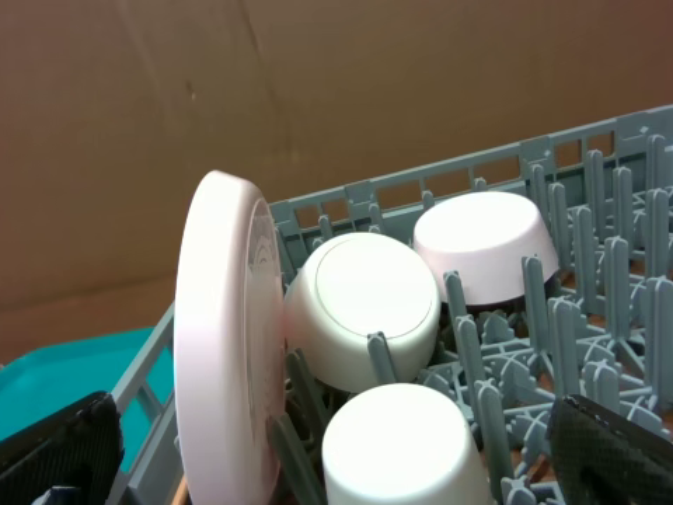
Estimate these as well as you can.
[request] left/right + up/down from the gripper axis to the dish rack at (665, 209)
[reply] right: 9.7 in, down: 1.6 in
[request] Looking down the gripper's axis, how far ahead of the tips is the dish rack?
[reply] about 9.9 in
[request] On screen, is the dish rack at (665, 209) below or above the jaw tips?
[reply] above
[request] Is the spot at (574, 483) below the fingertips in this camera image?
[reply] yes
